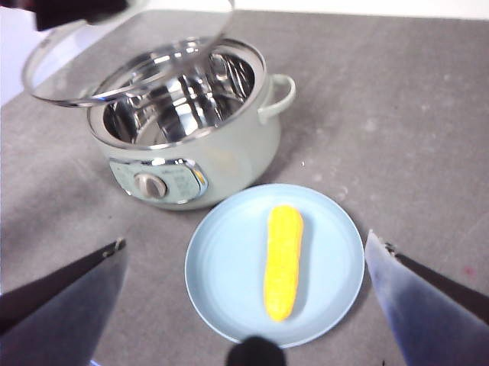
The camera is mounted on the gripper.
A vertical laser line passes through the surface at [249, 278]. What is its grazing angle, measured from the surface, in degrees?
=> 89°.
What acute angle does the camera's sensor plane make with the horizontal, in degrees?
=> 42°.
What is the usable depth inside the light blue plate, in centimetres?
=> 1.8 cm.
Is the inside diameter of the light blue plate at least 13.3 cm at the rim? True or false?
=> True.
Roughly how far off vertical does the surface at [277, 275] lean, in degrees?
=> 86°.
